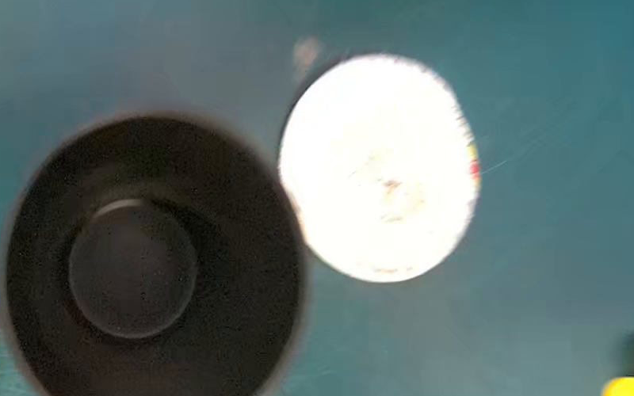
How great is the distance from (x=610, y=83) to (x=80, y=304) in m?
0.306

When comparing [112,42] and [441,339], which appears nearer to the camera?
[112,42]

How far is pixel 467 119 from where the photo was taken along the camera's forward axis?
1.007ft

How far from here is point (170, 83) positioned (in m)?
0.245

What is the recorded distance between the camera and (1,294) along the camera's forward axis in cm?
12.6

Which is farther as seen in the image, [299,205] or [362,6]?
[362,6]

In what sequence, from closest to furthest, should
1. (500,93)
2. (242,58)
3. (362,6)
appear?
(242,58)
(362,6)
(500,93)

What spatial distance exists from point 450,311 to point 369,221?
0.063 metres

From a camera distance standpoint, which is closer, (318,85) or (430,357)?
(318,85)

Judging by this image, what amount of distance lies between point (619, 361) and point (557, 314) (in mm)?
44

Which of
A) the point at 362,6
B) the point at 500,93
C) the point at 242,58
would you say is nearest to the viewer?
the point at 242,58

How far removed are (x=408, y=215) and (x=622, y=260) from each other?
0.131m

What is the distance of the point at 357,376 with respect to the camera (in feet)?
0.902

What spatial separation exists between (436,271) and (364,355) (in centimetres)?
5.5

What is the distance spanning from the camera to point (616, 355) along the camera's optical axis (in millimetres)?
334

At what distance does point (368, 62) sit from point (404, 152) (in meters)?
0.046

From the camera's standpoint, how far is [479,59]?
12.28 inches

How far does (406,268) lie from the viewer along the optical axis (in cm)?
28.3

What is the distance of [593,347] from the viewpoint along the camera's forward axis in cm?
32.9

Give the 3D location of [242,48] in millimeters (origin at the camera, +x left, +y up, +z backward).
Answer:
(38, 69, -260)

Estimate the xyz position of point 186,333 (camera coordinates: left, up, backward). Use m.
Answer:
(0.057, -0.055, -0.227)

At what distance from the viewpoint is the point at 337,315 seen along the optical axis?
0.894ft

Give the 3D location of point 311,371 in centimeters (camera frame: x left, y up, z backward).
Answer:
(0.5, -7.8, -26.6)
